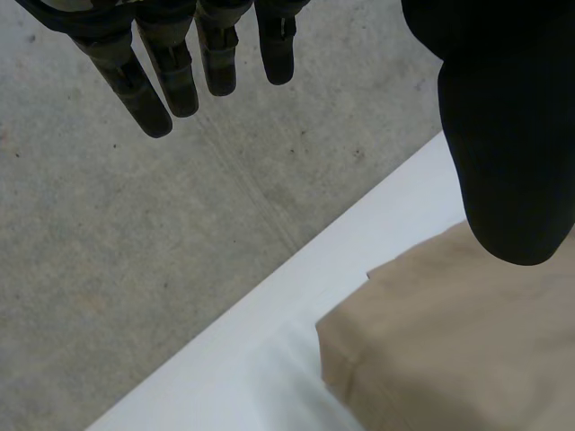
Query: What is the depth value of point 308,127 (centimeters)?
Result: approximately 64.3 centimeters
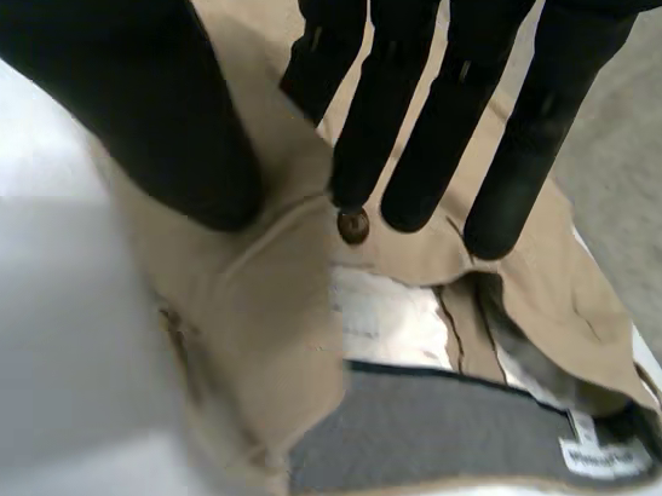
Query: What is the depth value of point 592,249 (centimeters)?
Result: approximately 59.6 centimeters
